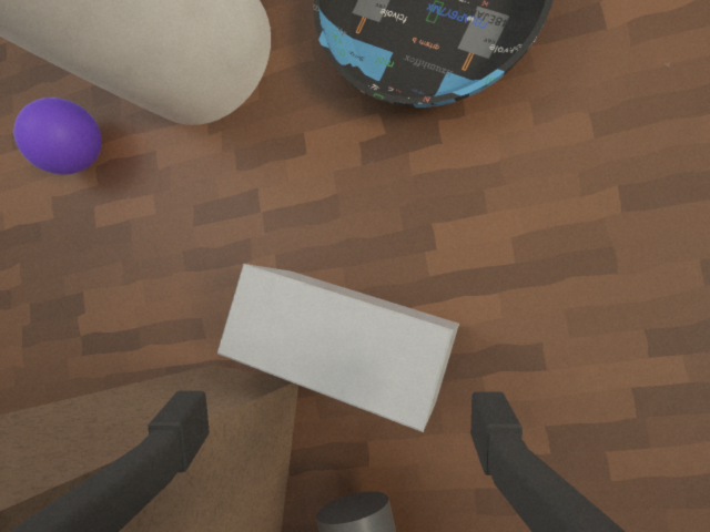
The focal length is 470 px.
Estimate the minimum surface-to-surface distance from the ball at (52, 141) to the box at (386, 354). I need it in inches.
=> ~5 inches
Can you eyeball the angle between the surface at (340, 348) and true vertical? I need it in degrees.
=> ~90°
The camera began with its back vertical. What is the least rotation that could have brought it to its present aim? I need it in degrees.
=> ~75°
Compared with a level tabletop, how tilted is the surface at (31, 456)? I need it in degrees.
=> ~90°
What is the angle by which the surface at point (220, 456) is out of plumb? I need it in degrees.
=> ~0°
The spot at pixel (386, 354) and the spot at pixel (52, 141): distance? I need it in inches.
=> ~8 inches
